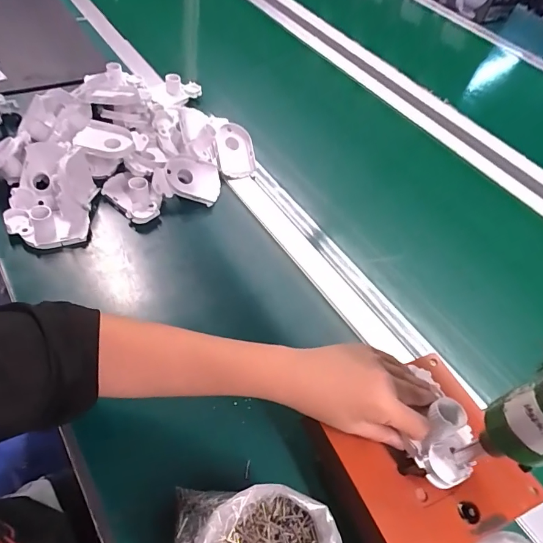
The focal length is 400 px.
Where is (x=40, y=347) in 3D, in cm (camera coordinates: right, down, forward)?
(-18.1, 6.0, 28.7)

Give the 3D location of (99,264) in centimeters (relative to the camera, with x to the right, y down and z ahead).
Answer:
(-22.7, -0.6, 50.2)

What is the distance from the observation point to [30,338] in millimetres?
283

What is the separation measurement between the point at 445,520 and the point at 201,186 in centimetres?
50.5

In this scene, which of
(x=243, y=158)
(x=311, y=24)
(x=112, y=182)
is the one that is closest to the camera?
(x=112, y=182)

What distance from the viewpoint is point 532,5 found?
2004mm

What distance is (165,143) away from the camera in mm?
653

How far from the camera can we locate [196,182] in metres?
0.611

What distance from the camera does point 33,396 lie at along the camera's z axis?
27.2 cm

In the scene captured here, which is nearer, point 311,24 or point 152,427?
point 152,427

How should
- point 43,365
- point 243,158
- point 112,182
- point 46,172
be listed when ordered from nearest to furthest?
point 43,365 → point 46,172 → point 112,182 → point 243,158

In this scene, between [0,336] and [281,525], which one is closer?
[0,336]

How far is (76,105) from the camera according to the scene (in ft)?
2.021

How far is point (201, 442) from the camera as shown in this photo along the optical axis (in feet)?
1.285

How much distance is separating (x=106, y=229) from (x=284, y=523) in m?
0.435

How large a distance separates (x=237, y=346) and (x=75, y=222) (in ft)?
1.072

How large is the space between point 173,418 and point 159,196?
328mm

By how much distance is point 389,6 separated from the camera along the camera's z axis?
4.518 ft

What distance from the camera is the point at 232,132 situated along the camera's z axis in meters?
0.673

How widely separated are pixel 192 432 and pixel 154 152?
440 mm

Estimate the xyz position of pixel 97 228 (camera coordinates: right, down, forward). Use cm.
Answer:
(-24.8, -5.6, 54.8)

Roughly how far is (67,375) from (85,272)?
226mm

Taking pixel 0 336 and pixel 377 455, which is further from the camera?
pixel 377 455
